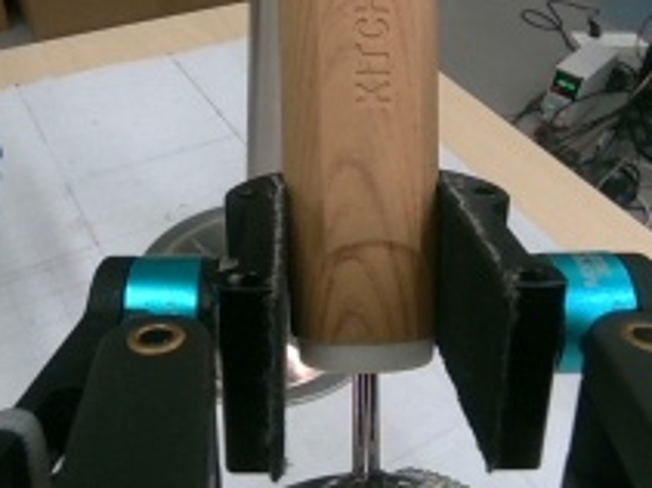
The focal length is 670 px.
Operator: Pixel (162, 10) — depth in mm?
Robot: 1901 millimeters
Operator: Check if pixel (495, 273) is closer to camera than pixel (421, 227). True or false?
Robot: true
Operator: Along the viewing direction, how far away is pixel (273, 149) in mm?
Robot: 308 millimeters
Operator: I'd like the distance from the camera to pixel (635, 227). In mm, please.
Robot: 461 millimeters
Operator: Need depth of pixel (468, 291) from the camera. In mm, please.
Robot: 88 millimeters
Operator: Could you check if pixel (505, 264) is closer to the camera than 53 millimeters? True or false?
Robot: false
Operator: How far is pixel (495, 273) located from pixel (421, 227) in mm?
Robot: 23 millimeters
